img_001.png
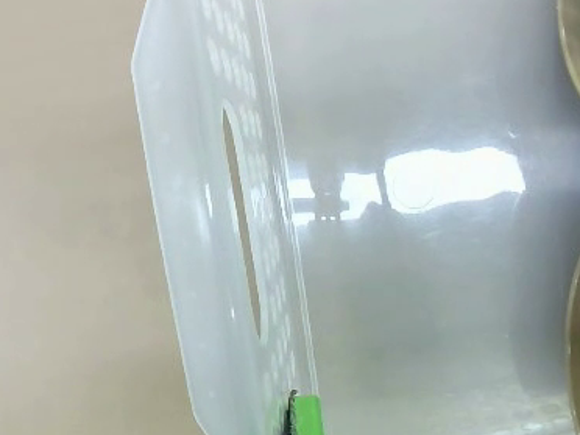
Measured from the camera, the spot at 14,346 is twenty-two centimetres away.
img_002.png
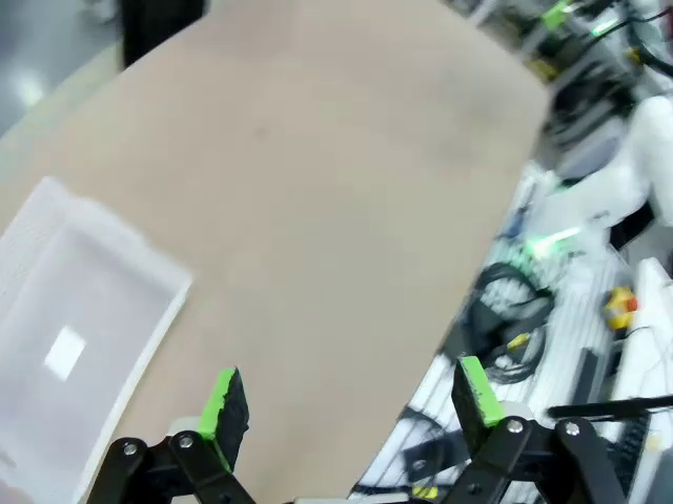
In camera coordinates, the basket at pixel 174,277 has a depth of thirty-nine centimetres.
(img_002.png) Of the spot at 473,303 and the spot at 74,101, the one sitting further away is the spot at 74,101.
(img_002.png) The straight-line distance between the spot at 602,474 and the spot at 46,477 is forty-nine centimetres.
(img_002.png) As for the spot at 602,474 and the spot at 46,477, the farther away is the spot at 46,477.
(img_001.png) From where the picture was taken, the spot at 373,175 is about nineteen centimetres away.
